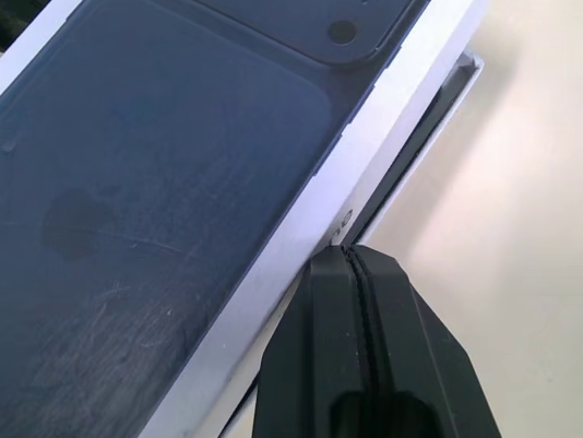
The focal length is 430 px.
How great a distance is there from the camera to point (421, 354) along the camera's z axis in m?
0.061

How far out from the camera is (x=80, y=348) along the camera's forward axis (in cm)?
8.4

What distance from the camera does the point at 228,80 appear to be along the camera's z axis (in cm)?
9.7

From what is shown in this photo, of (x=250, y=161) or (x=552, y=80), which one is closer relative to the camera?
(x=250, y=161)

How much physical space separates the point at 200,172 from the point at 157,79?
0.025m

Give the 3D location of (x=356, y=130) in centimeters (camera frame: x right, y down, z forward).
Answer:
(1.4, -1.9, 9.0)

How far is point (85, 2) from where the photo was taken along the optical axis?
0.106 metres

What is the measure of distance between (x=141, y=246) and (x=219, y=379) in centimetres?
3.1

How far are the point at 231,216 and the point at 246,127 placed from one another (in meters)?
0.020

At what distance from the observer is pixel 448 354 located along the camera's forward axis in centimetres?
6.3

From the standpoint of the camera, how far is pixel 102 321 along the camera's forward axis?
0.279 ft

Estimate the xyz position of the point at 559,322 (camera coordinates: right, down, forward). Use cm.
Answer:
(7.8, 3.0, 12.0)

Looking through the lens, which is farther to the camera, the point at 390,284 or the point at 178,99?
the point at 178,99

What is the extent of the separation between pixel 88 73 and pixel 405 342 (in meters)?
0.090

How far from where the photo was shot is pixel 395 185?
0.429 feet

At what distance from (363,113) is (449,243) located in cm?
5.7

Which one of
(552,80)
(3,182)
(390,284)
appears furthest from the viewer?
(552,80)

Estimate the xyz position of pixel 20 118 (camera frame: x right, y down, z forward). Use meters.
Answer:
(-0.061, -0.023, 0.099)

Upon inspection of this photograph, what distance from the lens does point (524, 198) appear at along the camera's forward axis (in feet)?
0.428

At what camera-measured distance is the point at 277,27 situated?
9.8 centimetres

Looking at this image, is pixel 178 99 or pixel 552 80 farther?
pixel 552 80

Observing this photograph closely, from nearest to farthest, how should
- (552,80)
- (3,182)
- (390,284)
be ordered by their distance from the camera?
(390,284) → (3,182) → (552,80)

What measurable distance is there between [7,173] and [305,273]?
69mm
